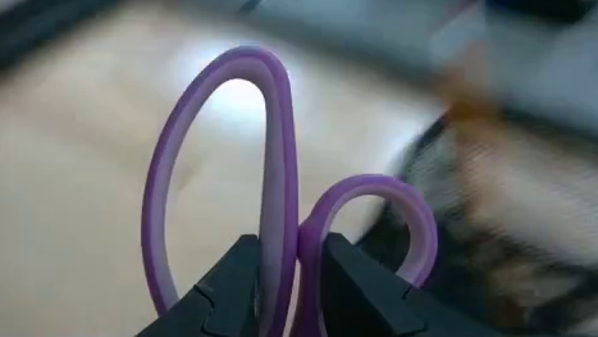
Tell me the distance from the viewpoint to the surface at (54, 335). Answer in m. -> around 0.211 metres
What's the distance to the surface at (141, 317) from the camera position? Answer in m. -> around 0.225 metres
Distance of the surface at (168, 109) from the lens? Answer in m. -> around 0.338 metres
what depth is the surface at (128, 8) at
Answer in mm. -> around 435 millimetres
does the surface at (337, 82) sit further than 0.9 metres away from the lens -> no
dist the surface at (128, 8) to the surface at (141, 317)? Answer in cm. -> around 34.4 centimetres
